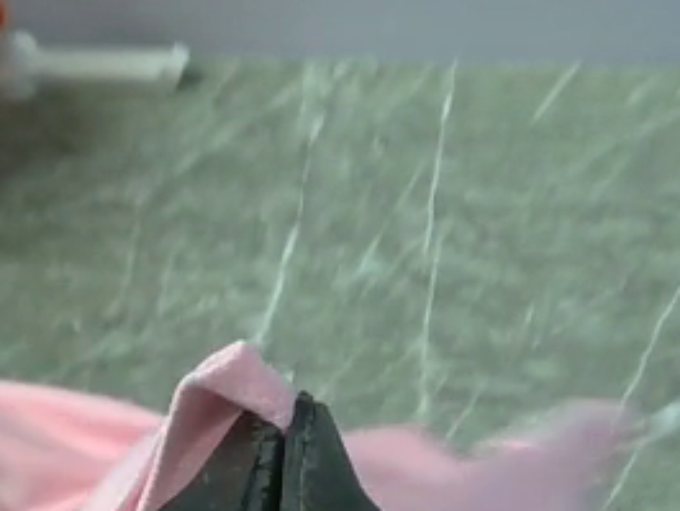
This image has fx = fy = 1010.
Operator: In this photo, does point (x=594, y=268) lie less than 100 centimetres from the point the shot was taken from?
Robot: Yes
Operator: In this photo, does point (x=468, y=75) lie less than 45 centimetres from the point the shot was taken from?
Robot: No
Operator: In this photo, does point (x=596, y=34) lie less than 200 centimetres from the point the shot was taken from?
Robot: Yes
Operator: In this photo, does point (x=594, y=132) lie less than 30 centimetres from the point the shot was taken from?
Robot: No
